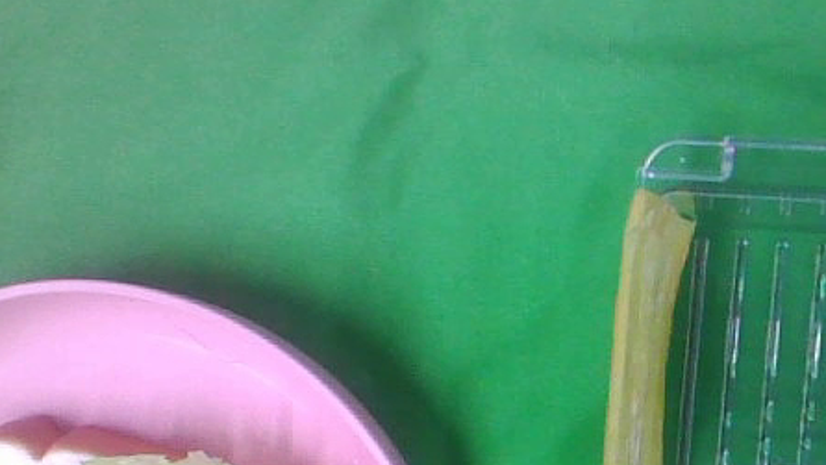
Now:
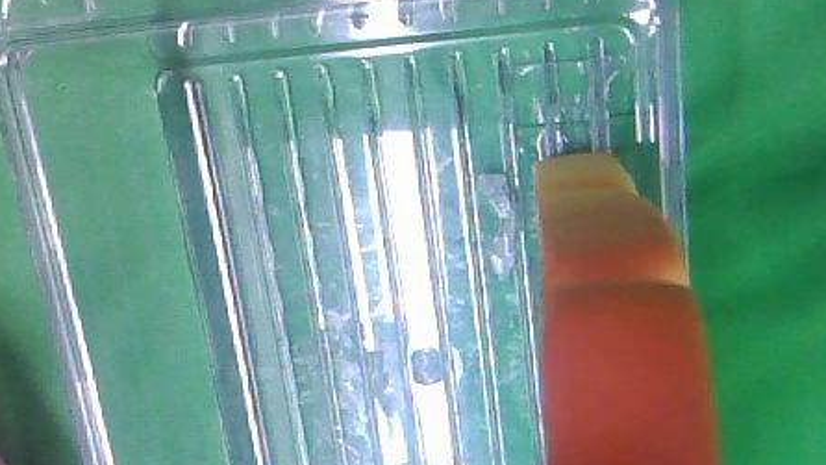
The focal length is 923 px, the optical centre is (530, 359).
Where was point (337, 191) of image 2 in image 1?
[810, 351]
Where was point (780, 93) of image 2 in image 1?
out of view
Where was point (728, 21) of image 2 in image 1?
out of view
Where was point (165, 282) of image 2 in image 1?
hidden
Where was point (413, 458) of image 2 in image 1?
out of view
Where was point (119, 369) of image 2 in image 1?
out of view
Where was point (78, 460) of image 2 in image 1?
out of view
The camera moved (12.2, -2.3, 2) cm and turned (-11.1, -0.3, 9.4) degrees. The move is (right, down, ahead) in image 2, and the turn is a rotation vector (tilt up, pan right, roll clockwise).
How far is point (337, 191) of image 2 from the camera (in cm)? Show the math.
In image 1: (810, 351)
Lens distortion: small
Without the rotation = (810, 351) rotated by (11.1, 0.3, -9.4) degrees = (802, 122)
Disparity in x = 802 - 337 = 465 px
Pixels from centre = 802 - 530 = 272 px
Depth = (focal length * move right - pixels from centre * move ahead) / disparity = (923 * 12.2 - 272 * 2) / 465 = (11260.6 - 544) / 465 = 10716.6 / 465 = 23.0 cm
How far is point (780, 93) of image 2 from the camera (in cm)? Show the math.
In image 1: out of view, so can't triangulate
Depth ~ 21.2 cm
